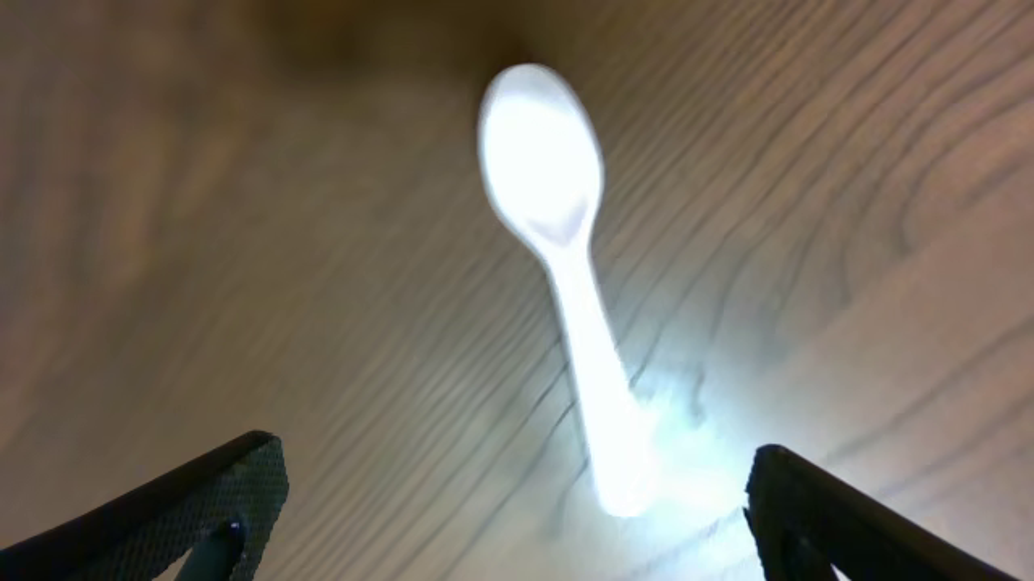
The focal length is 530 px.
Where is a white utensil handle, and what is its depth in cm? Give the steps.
Position in the image: (616, 425)
Edge pixels: (575, 388), (626, 377)
Span in the image = √((626 - 575)² + (388 - 377)²) = 52 px
Real span ≈ 1.8 cm
Depth = focal length · real span / span in the image = 530 · 1.8 / 52 = 18.3 cm
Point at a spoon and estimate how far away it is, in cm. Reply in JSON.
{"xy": [537, 137], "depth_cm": 15.6}
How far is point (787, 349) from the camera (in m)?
0.18
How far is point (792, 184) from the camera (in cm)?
16.3
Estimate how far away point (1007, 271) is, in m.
0.17
